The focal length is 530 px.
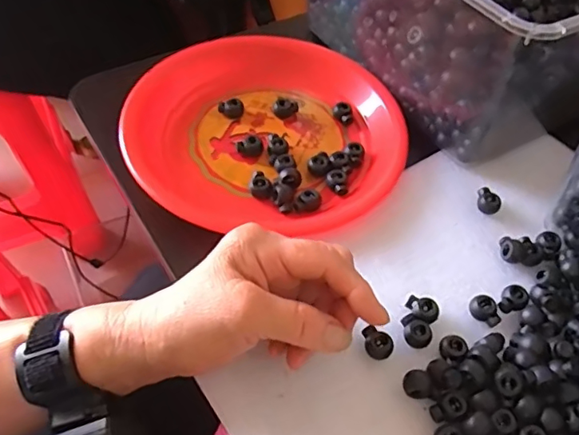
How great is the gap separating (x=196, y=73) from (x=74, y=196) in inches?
27.11

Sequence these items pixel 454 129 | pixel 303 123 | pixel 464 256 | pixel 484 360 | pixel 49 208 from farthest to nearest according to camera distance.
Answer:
pixel 49 208, pixel 303 123, pixel 454 129, pixel 464 256, pixel 484 360

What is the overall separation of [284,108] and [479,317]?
0.24 metres

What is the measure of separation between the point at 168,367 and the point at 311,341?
0.08m

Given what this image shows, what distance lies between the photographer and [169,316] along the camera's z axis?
286 millimetres

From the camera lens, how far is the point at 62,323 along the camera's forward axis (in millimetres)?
308

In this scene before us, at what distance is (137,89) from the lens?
0.46m

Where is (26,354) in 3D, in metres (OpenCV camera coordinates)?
(-0.147, 0.077, 0.302)

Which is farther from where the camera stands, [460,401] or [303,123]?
[303,123]

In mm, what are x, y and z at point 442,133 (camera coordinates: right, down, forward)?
(130, -71, 443)

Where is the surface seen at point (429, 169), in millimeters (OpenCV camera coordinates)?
(118, -40, 444)

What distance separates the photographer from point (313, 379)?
332 mm

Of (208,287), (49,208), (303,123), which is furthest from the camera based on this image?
(49,208)

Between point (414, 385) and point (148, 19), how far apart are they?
2.672ft

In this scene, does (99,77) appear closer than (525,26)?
No

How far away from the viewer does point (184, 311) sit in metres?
0.28

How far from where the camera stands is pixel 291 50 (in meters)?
0.51

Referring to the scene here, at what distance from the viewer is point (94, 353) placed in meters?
0.29

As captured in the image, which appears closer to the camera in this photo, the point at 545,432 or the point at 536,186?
the point at 545,432

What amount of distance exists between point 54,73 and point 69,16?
96 millimetres

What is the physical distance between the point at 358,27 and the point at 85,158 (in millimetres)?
1079

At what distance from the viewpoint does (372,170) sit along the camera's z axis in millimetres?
433

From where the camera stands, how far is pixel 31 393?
0.30 metres
